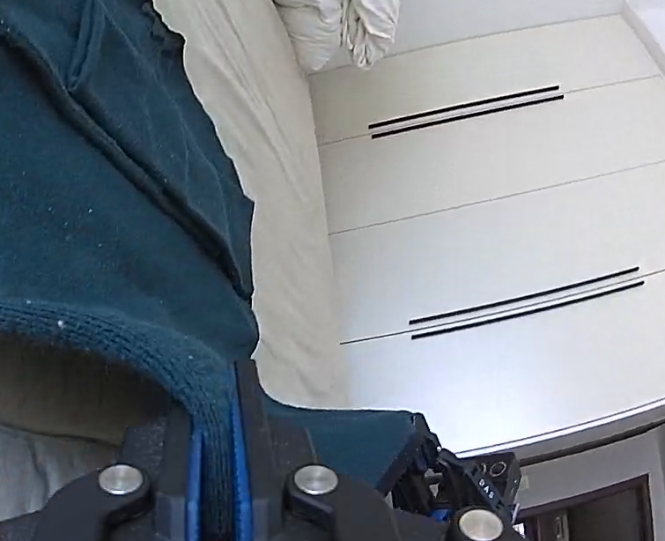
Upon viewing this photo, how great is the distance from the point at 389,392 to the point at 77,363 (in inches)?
72.65

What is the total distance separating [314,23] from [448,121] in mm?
1145

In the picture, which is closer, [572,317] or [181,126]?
[181,126]

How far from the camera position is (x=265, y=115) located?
3.252 feet

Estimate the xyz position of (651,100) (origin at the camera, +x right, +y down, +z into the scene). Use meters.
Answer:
(1.683, -0.799, 2.316)

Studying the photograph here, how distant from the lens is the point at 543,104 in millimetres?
2441

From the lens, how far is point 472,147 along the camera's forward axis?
2431mm

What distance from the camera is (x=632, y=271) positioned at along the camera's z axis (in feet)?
6.644

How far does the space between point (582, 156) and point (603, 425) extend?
1.178 metres

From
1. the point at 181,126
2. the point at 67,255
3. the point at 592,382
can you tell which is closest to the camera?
the point at 67,255

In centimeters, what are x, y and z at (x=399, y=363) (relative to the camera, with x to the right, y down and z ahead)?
(26.9, 36.1, 208.7)

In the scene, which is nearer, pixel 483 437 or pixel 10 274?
pixel 10 274

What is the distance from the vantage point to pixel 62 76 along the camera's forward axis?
12.22 inches

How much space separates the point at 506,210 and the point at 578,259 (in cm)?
38.4

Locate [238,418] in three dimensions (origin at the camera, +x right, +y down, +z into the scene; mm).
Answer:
(-17, 28, 98)

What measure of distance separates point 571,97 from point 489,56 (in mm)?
496

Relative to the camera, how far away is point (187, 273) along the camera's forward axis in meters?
0.459

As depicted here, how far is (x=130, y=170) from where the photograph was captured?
384 mm

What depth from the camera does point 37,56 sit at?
0.268m

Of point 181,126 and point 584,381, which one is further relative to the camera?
point 584,381

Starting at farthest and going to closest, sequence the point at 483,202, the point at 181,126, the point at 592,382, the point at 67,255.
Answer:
the point at 483,202 → the point at 592,382 → the point at 181,126 → the point at 67,255

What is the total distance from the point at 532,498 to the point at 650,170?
2.174 m

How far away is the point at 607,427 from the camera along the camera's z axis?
187.0cm
